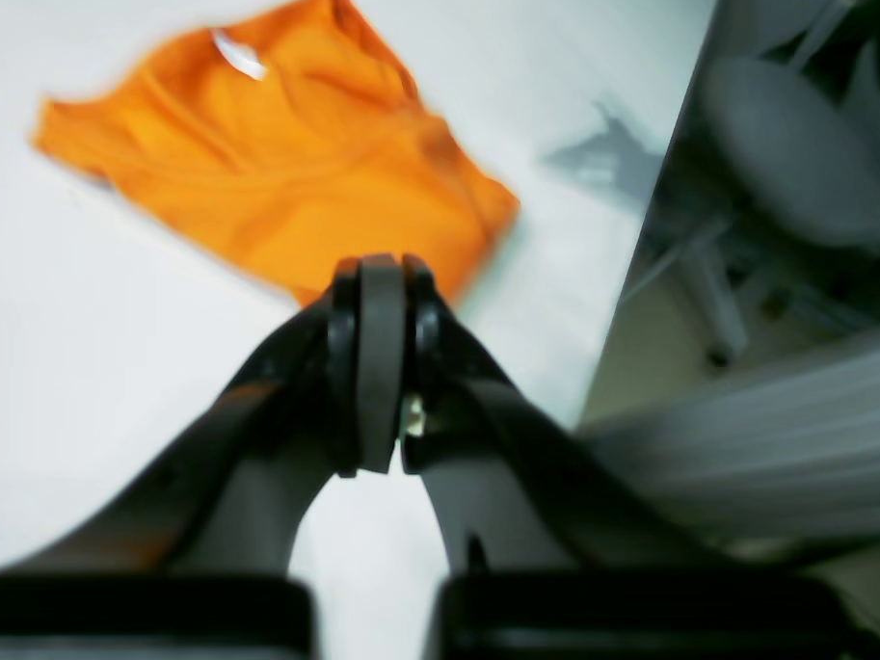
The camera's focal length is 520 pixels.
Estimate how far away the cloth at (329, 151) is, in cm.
33.6
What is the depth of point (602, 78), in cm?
48.8
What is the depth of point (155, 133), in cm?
31.6
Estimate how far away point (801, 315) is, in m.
1.539
